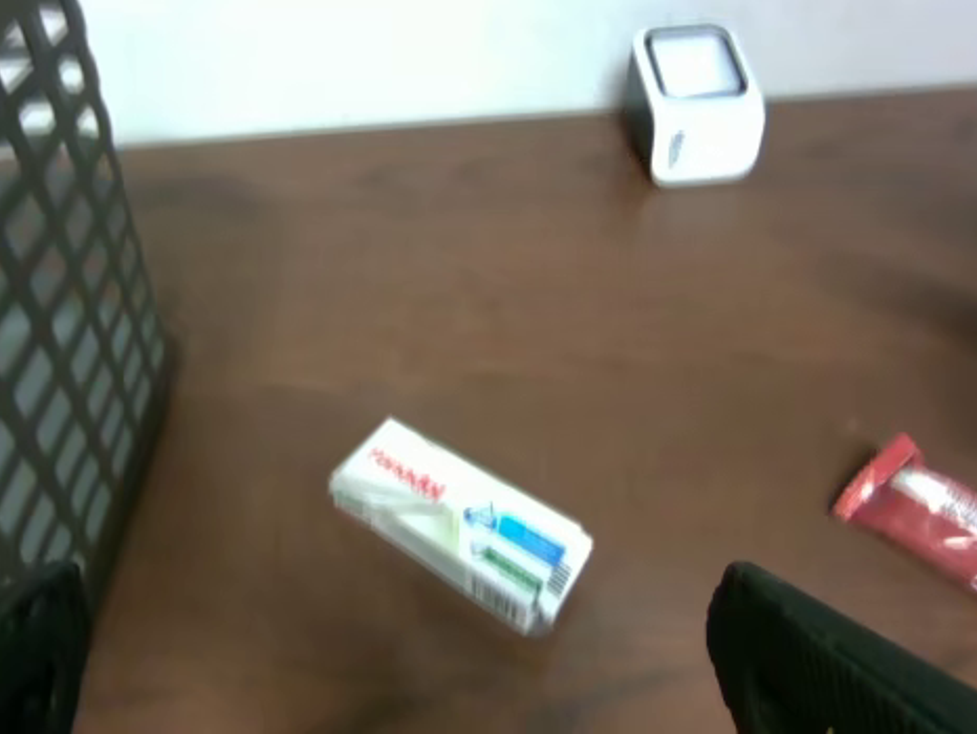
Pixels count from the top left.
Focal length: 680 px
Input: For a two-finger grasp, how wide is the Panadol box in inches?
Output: 2.2 inches
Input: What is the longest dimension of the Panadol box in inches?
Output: 5.0 inches
